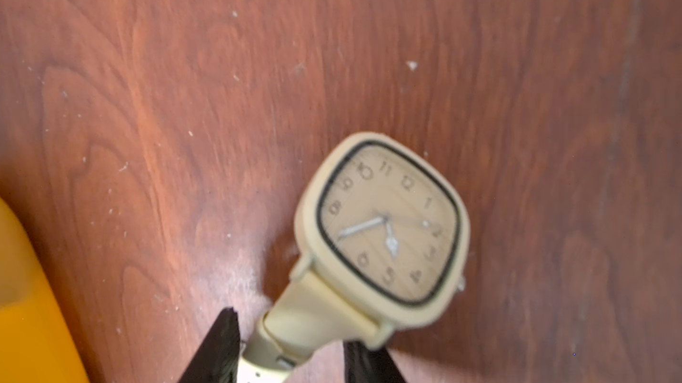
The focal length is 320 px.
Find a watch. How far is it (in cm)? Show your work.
Location: (380, 220)
Edge pixels: (298, 259), (441, 313)
Apparent size = sqrt((441 - 298)**2 + (313 - 259)**2) = 153 px
True size ~ 2.8 cm
Distance from the camera = focal length * true size / apparent size = 320 * 2.8 / 153 = 5.9 cm
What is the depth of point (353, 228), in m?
0.063
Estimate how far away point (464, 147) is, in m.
0.076
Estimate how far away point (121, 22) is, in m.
0.099
